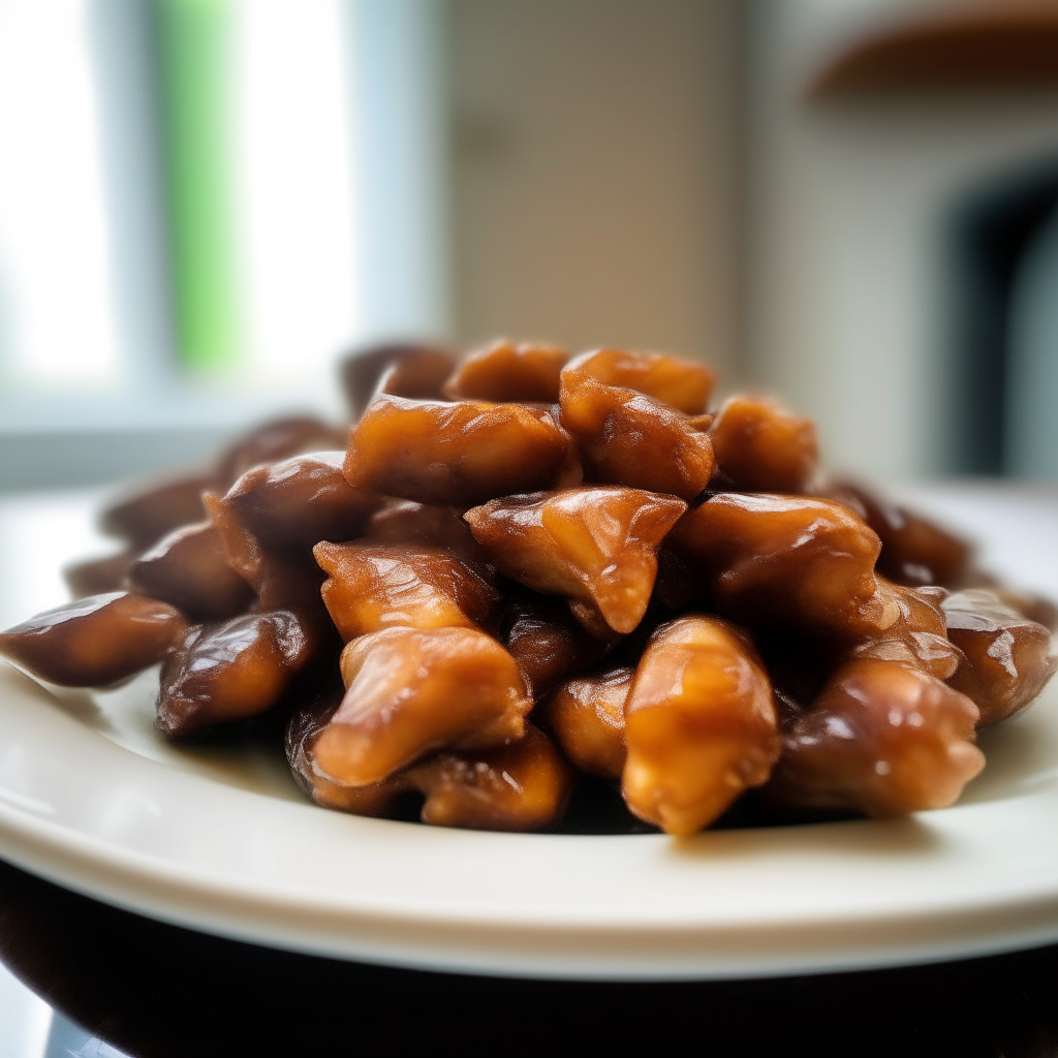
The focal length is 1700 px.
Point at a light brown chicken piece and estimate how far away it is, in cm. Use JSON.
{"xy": [453, 450], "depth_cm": 30.7}
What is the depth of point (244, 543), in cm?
32.3
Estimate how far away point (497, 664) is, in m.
0.27
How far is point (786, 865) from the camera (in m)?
0.25
